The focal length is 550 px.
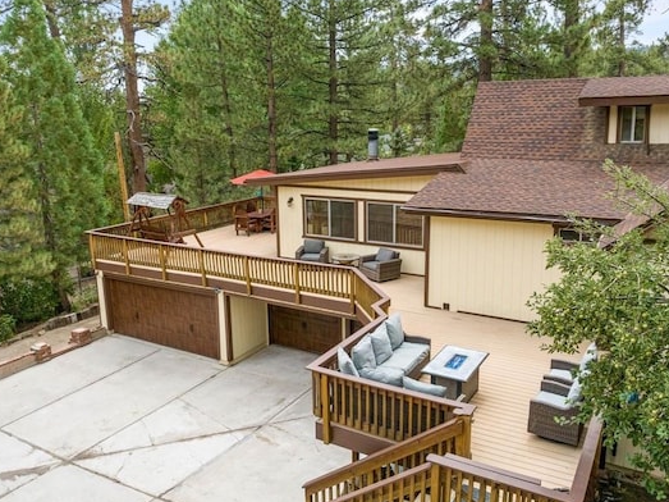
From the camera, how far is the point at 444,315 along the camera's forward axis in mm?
11186

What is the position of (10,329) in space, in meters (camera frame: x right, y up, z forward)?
(-9.88, -2.40, 16.63)

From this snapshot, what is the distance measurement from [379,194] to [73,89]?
38.5ft

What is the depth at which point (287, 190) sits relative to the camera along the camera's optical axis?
50.7ft

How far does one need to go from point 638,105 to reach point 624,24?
55.5 ft

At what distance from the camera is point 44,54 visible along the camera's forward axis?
1743cm

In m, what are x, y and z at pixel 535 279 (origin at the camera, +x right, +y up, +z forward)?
(3.87, -0.55, 10.60)

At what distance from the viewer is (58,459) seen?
1061 centimetres

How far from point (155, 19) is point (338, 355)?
53.4 ft

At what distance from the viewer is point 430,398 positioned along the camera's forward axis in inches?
244

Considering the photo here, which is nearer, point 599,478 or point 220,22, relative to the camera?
point 599,478

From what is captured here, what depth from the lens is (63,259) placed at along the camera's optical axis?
18.0 m

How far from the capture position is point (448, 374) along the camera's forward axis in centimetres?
720

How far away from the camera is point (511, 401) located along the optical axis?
7589 millimetres

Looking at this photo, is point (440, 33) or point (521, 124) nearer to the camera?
point (521, 124)

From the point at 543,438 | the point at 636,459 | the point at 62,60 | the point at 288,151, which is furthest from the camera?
the point at 288,151

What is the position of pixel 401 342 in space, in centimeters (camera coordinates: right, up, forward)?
(106, -146, 875)

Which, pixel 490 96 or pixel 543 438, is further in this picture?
pixel 490 96

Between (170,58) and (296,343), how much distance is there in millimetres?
11244

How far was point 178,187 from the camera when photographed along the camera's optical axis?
950 inches

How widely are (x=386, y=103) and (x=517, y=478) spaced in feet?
63.3

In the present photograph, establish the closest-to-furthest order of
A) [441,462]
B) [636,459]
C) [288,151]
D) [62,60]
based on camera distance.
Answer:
[636,459] < [441,462] < [62,60] < [288,151]

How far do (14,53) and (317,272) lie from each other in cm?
1274
